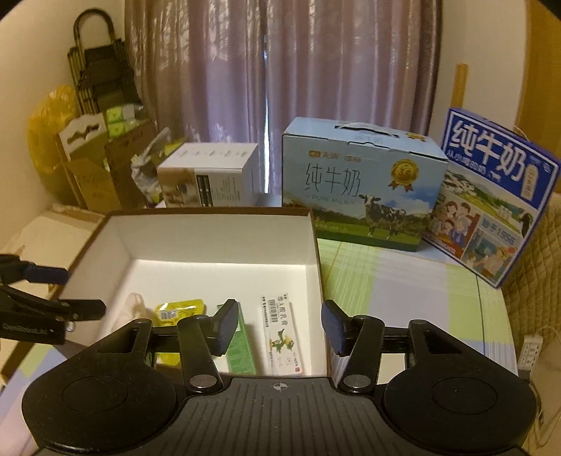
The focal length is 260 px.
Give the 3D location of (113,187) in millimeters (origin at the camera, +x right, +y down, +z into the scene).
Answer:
(-724, -245, 963)

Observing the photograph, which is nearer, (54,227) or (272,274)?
(272,274)

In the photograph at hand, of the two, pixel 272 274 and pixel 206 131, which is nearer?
pixel 272 274

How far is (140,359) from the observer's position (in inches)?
2.44

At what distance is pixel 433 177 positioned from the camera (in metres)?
0.371

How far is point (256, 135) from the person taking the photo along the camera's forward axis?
1431 millimetres

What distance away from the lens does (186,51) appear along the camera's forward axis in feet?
3.826

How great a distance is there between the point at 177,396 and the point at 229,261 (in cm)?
40.8

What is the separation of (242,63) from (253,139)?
1.510ft

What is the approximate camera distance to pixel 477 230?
395mm

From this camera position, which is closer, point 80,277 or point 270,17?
point 80,277

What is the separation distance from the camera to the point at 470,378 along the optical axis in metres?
0.050

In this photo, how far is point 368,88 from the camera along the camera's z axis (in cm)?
108.6

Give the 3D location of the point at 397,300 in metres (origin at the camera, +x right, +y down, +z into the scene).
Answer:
(0.194, 0.092, 0.399)

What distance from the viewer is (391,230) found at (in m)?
0.463

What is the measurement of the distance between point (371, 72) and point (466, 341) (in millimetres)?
1214

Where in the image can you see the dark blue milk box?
(491, 196)

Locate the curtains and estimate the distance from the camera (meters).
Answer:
[316,80], 1.178 meters

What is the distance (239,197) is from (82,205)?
45.82 inches

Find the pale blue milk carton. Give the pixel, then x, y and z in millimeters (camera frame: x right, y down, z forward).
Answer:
(360, 183), at (134, -101, 417)
